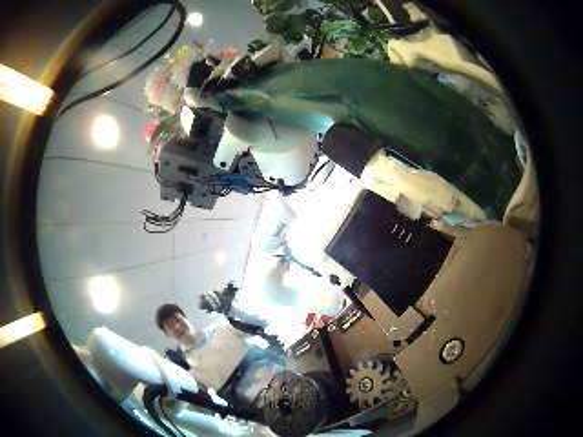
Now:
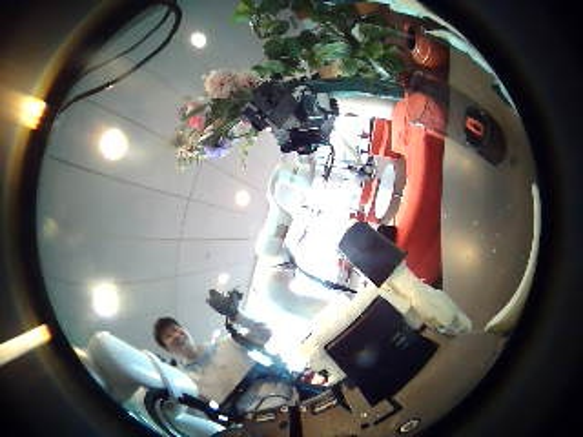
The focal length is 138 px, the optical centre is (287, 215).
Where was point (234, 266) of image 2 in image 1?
[230, 249]
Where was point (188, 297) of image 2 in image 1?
[186, 281]
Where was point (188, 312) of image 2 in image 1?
[187, 295]
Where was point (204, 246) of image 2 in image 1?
[201, 229]
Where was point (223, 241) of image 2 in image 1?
[219, 223]
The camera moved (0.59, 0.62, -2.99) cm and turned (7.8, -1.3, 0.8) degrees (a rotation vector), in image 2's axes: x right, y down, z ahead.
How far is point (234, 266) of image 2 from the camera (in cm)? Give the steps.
In image 1: (230, 249)
Lens distortion: small
With the camera's turn undone = (230, 249) rotated by (-7.8, 1.3, -0.8) degrees = (232, 270)
Disparity in y = 270 - 266 = 4 px, too small to triangulate
Depth ≈ 281.1 cm
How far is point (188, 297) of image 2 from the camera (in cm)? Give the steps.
In image 1: (186, 281)
Lens distortion: too large to triangulate
Depth ≈ 176.2 cm
